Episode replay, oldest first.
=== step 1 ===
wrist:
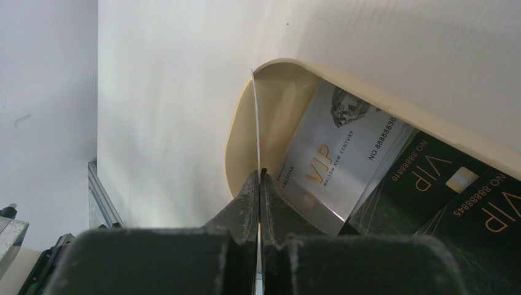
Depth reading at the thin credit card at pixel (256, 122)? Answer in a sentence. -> The camera sees the thin credit card at pixel (256, 122) at a depth of 17.2 centimetres.
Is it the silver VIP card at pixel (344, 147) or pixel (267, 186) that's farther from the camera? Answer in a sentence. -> Between the silver VIP card at pixel (344, 147) and pixel (267, 186), the greater distance from the camera belongs to the silver VIP card at pixel (344, 147).
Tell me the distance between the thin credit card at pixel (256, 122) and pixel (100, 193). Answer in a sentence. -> The segment joining the thin credit card at pixel (256, 122) and pixel (100, 193) has a length of 56.9 centimetres.
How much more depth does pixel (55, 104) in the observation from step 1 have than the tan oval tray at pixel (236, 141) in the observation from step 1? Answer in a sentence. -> The difference in camera distance, pixel (55, 104) in the observation from step 1 minus the tan oval tray at pixel (236, 141) in the observation from step 1, is 36.2 centimetres.
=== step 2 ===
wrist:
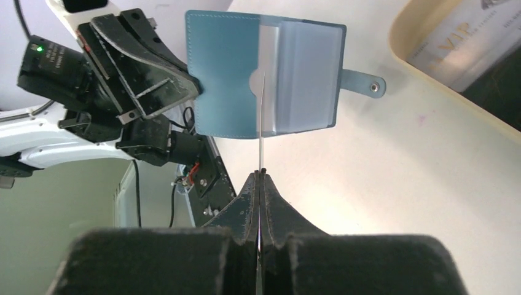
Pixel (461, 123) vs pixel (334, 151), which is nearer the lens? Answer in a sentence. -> Between pixel (461, 123) and pixel (334, 151), the one closer to the camera is pixel (461, 123).
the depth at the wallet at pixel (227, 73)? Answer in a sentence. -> The depth at the wallet at pixel (227, 73) is 20.9 centimetres.
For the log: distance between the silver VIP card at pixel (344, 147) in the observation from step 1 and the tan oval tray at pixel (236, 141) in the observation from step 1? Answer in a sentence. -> A string stretched from the silver VIP card at pixel (344, 147) in the observation from step 1 to the tan oval tray at pixel (236, 141) in the observation from step 1 would measure 6.8 centimetres.
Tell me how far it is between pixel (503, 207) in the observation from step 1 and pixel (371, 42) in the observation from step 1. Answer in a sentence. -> A straight line from pixel (503, 207) in the observation from step 1 to pixel (371, 42) in the observation from step 1 would be 9.5 centimetres long.
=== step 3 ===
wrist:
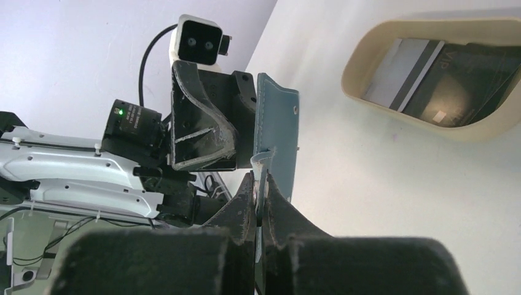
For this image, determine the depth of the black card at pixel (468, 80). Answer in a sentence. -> The distance from the camera to the black card at pixel (468, 80) is 25.2 centimetres.
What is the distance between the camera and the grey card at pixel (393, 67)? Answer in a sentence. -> From where the picture was taken, the grey card at pixel (393, 67) is about 32.6 centimetres away.
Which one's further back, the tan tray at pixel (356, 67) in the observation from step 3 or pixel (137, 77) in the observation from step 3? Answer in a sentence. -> Of the tan tray at pixel (356, 67) in the observation from step 3 and pixel (137, 77) in the observation from step 3, the one with the larger depth is pixel (137, 77) in the observation from step 3.
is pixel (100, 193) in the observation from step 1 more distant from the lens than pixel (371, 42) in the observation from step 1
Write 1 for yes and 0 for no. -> 1
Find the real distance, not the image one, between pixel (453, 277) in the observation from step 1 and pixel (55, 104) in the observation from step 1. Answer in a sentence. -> The real-world distance between pixel (453, 277) in the observation from step 1 and pixel (55, 104) in the observation from step 1 is approximately 68.2 centimetres.
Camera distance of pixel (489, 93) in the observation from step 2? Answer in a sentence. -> Pixel (489, 93) in the observation from step 2 has a depth from the camera of 20.5 centimetres.
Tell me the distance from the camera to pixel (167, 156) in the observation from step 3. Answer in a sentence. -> The distance between the lens and pixel (167, 156) in the observation from step 3 is 32.0 centimetres.
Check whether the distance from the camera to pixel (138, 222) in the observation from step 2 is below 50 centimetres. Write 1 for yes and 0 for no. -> 0
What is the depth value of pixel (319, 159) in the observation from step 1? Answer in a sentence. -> By my estimate, pixel (319, 159) in the observation from step 1 is 16.6 centimetres from the camera.
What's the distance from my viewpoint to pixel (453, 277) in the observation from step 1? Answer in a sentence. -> The z-distance from the camera to pixel (453, 277) in the observation from step 1 is 3.0 centimetres.
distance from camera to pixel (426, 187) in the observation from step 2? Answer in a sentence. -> The depth at pixel (426, 187) in the observation from step 2 is 23.0 centimetres.
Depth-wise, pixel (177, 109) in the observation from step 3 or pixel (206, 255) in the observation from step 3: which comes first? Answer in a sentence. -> Of pixel (177, 109) in the observation from step 3 and pixel (206, 255) in the observation from step 3, the camera is closer to pixel (206, 255) in the observation from step 3.
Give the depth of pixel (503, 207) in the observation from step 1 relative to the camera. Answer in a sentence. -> The distance from the camera to pixel (503, 207) in the observation from step 1 is 10.5 centimetres.
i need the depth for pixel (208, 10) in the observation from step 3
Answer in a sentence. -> The camera sees pixel (208, 10) in the observation from step 3 at a depth of 70.9 centimetres.
